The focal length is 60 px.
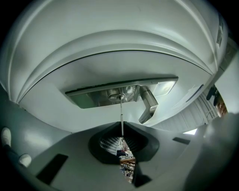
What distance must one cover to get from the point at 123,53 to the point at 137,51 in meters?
0.023

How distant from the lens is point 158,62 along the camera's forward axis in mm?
86

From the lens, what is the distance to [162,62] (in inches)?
3.41

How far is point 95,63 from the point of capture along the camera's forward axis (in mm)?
75

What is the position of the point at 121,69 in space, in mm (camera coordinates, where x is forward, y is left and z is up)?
(89, -3, 43)

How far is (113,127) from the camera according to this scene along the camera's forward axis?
7.9 cm

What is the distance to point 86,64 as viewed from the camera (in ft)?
0.237

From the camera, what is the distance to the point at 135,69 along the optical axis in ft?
0.304

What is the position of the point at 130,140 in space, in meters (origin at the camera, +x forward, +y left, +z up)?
(0.076, -0.017, -0.074)

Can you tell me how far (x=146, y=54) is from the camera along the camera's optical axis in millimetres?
74

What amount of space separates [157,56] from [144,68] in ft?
0.106

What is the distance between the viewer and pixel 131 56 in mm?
75
